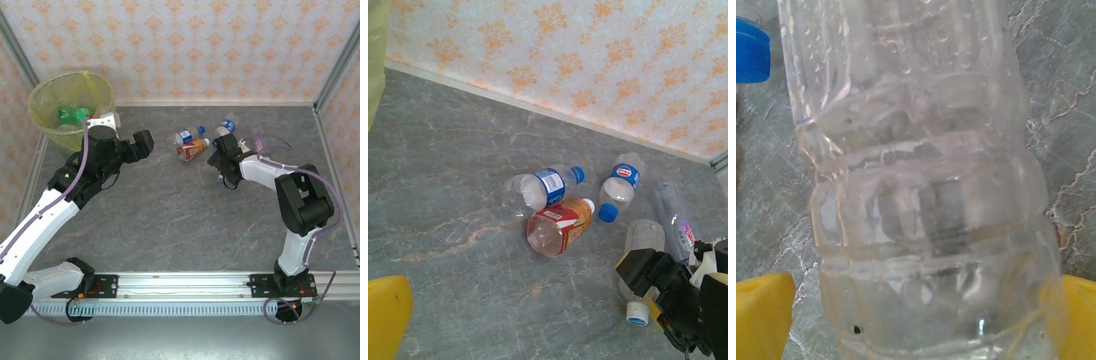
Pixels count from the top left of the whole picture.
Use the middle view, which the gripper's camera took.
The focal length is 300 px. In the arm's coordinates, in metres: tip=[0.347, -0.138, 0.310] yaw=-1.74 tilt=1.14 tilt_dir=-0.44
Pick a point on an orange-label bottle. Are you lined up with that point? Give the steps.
Orange-label bottle: at (560, 224)
Where the gripper would land if it went straight down: (417, 357)
Gap right in the image ≈ 0.130 m
Gap up in the image ≈ 0.151 m
Image right, in the arm's axes = (cos(yaw), sin(yaw)) = (cos(-1.74), sin(-1.74)) = (-0.168, -0.986)
Image up, in the arm's axes = (-sin(yaw), cos(yaw)) = (0.986, -0.168)
Move = gap right * image right + gap up * image up = 0.130 * (-0.168, -0.986) + 0.151 * (0.986, -0.168) = (0.127, -0.154) m
Target = tip + move = (0.347, -0.138) + (0.127, -0.154) = (0.474, -0.292) m
Distance to move = sqrt(0.127^2 + (-0.154)^2) = 0.200 m
Lined up (within 0.02 m)? 0.200 >= 0.02, so no
